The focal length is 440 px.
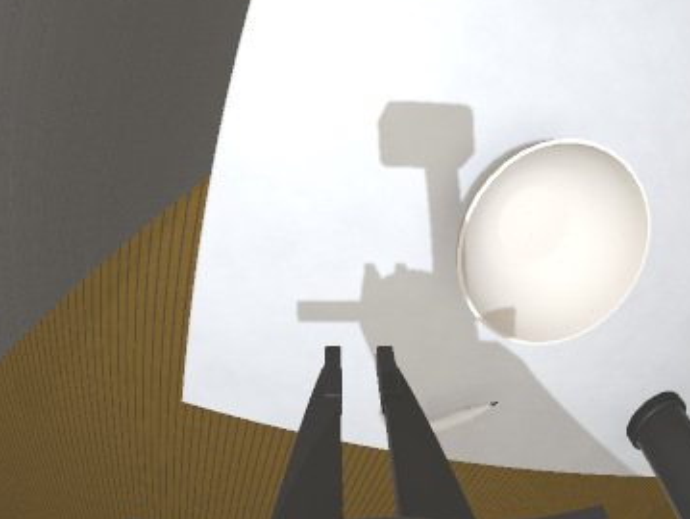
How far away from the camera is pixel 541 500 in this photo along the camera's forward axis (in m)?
1.947

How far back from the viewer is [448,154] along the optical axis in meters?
0.335

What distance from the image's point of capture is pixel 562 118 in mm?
319

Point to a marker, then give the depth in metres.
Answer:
(458,418), 0.428 metres

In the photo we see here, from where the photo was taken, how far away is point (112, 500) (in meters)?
2.023

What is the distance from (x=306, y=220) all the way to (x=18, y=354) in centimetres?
199.8

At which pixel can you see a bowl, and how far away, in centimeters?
(552, 241), 35.8 centimeters

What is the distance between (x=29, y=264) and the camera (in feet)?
1.445

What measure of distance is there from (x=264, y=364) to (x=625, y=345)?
389mm

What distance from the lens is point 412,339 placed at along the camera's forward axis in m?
0.404

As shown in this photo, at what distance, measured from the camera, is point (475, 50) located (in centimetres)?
30.2

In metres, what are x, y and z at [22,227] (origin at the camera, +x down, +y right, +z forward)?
(-0.041, -0.371, 0.409)

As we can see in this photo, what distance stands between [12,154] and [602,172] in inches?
21.84

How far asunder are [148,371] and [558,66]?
1735 millimetres

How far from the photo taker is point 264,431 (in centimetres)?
172.2

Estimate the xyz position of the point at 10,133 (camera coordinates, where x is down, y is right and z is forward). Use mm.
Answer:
(-133, -339, 344)
